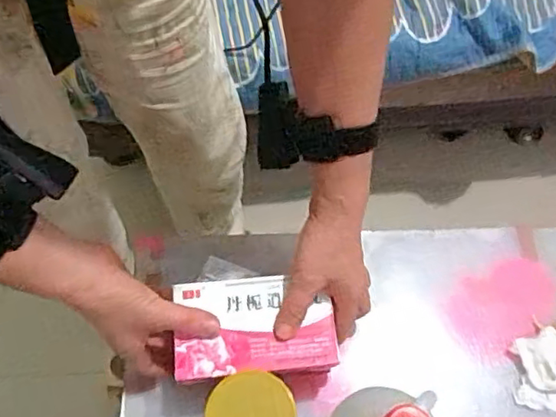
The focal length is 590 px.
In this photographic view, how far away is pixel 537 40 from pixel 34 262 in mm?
734

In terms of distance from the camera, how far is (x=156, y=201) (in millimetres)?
1050

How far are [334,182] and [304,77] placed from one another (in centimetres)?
8.4

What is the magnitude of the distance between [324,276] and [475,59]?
51.8cm

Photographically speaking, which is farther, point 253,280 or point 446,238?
point 446,238

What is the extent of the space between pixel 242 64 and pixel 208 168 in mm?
172

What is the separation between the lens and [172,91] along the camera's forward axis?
0.650 m

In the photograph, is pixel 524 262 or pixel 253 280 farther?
pixel 524 262

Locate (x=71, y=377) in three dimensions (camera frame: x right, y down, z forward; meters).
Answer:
(-0.351, 0.288, 1.015)

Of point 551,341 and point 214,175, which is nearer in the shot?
point 551,341

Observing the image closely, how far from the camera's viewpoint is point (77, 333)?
3.399 feet

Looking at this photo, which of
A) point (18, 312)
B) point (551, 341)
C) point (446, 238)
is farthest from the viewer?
point (18, 312)

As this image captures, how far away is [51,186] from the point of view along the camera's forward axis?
0.439 m

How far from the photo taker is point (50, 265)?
1.413 feet

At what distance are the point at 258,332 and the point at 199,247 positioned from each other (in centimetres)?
15.7

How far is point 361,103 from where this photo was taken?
0.418 metres

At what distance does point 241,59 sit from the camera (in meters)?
0.840

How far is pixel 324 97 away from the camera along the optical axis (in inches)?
16.33

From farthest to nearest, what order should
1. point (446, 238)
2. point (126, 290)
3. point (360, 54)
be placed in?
point (446, 238) → point (126, 290) → point (360, 54)

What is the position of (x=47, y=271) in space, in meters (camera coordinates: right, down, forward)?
(-0.165, 0.046, 0.430)

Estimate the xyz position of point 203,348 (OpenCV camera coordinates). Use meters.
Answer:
(-0.062, 0.116, 0.491)

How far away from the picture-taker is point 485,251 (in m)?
0.613

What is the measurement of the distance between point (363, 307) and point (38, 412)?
0.712 m
